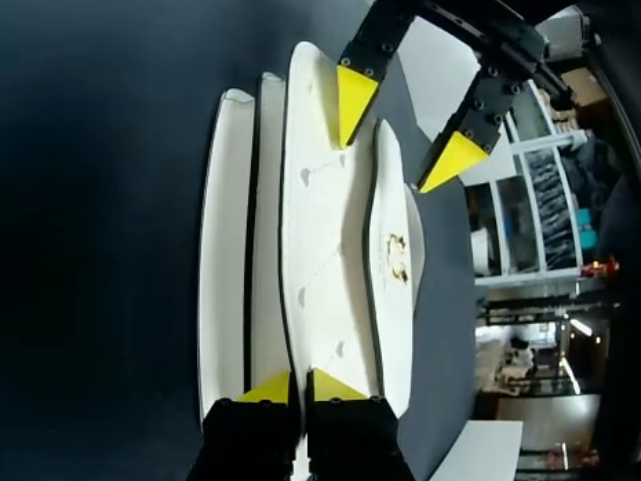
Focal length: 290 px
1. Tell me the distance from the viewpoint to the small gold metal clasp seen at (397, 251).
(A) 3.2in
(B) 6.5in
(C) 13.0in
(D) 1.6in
(B)
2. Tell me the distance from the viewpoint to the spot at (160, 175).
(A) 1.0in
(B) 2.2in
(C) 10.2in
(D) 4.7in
(D)
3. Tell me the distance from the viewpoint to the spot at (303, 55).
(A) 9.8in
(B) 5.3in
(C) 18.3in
(B)
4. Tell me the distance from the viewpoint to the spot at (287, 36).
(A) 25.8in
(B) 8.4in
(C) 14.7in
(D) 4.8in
(B)
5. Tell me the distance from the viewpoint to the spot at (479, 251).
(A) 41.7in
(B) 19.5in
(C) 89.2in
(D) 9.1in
(C)
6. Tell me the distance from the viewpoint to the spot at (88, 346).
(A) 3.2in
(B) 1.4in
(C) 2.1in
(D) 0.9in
(A)
